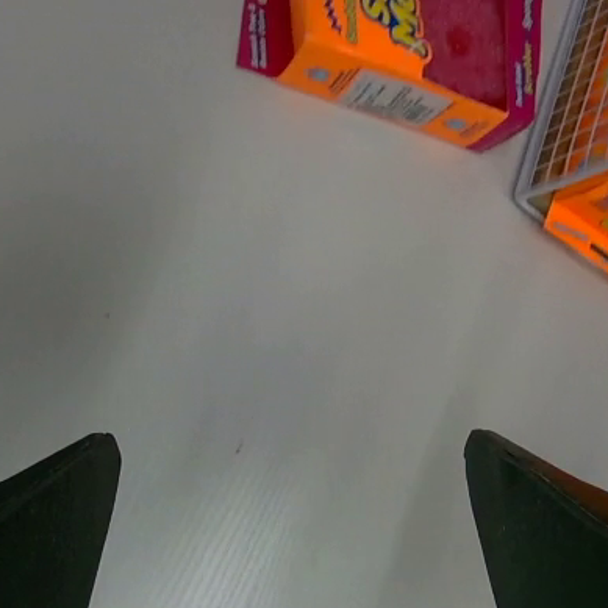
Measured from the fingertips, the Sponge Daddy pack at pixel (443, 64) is 9.2 inches away.
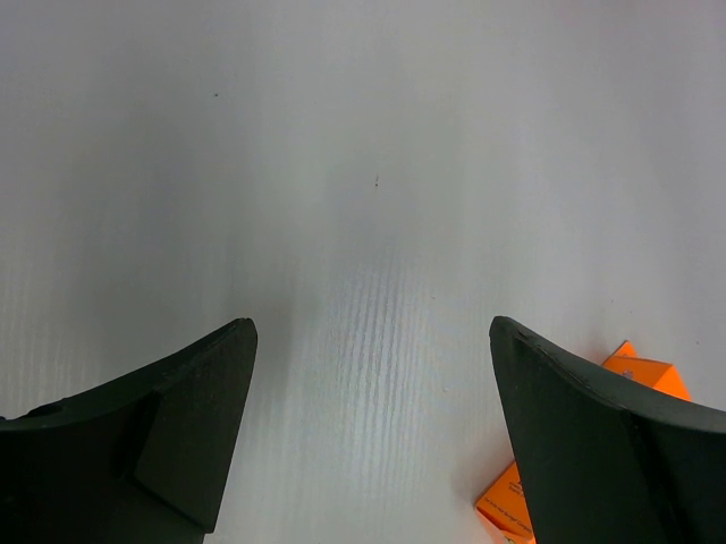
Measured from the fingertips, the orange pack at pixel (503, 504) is 5.8 inches away.
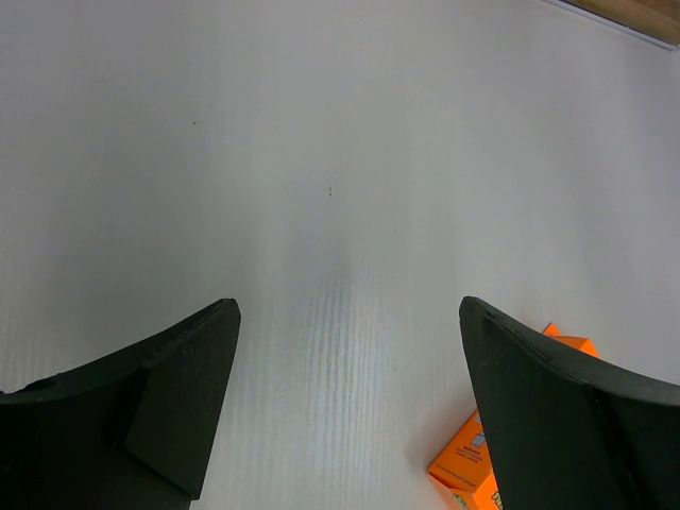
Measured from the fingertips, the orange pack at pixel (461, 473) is 6.1 inches away.
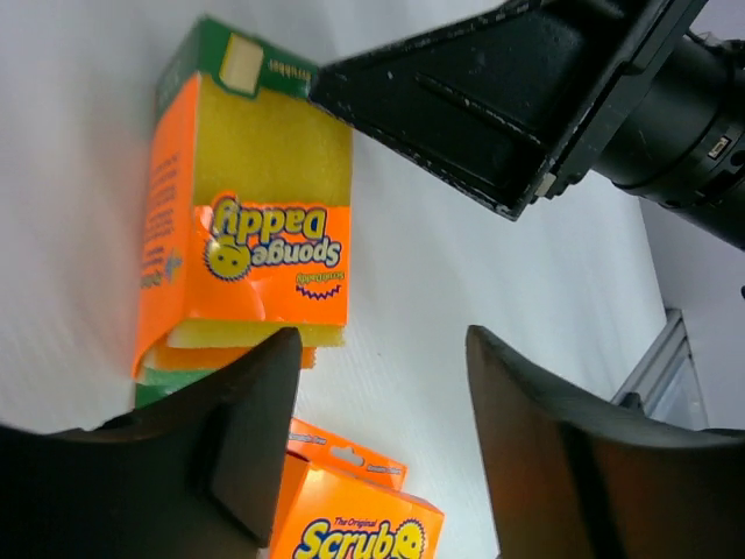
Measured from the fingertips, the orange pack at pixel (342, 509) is 4.5 inches away.
